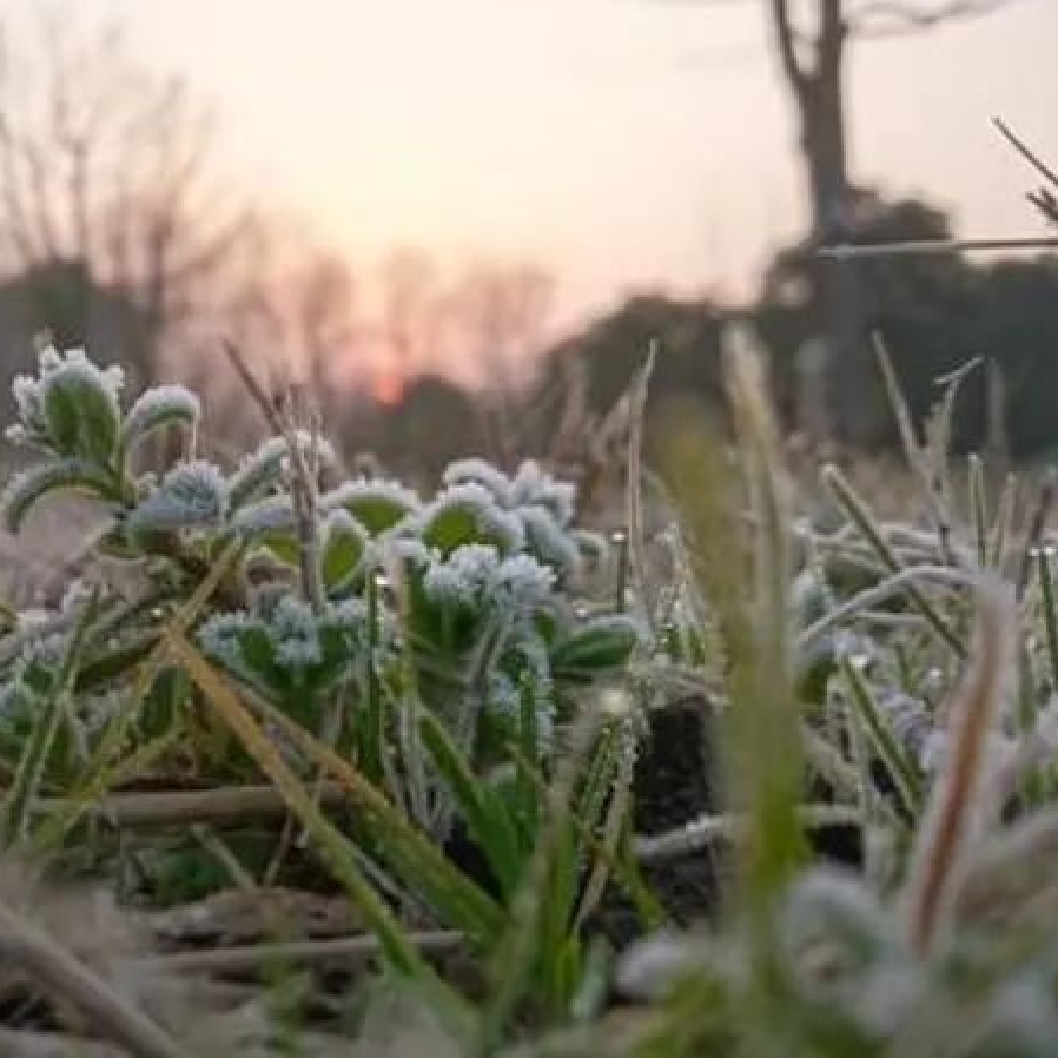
Can you estimate how wide the dry grass stalk at [964, 771] actually is (mm)? Roughly is fine. Spell it out.
Answer:
four millimetres
